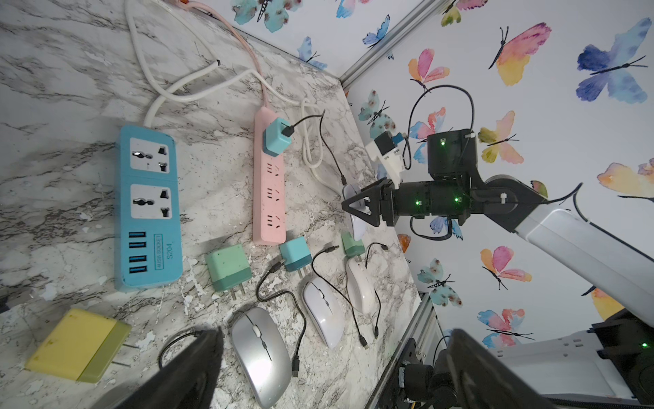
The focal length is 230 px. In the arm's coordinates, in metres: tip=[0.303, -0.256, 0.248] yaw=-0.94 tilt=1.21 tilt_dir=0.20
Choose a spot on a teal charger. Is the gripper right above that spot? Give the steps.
Teal charger: pixel (277, 141)
Going straight down, the gripper lands at: (159, 348)
Error right in the image ~ 0.053 m
Error up in the image ~ 0.257 m
Image right, in the arm's axes = (cos(yaw), sin(yaw)) = (cos(-0.94), sin(-0.94)) = (0.590, -0.808)
Image up, in the arm's axes = (-sin(yaw), cos(yaw)) = (0.808, 0.590)
Move = error right * image right + error up * image up = 0.053 * (0.590, -0.808) + 0.257 * (0.808, 0.590) = (0.239, 0.109) m
Goal = tip + move = (0.303, -0.256) + (0.239, 0.109) = (0.542, -0.147) m
Distance to move = sqrt(0.239**2 + 0.109**2) = 0.263 m
Lined up (within 0.02 m)? 0.263 >= 0.02, so no
